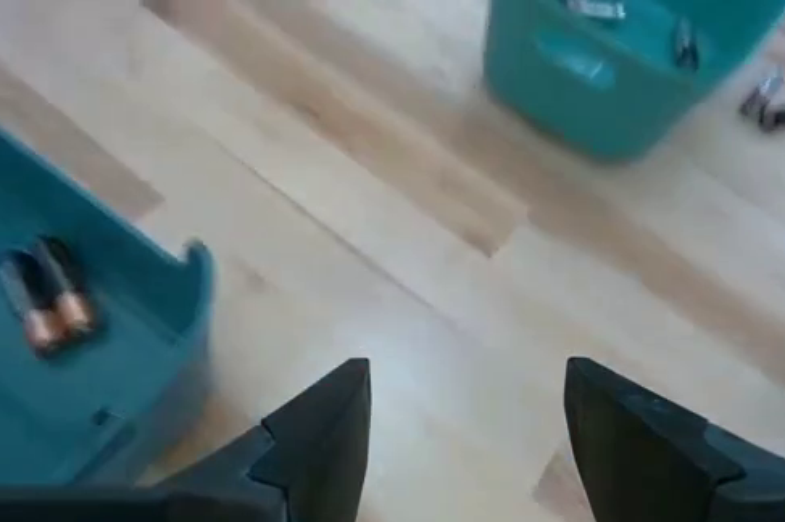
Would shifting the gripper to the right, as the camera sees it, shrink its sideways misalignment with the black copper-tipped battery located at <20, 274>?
no
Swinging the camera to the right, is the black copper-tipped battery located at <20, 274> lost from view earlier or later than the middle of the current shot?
earlier
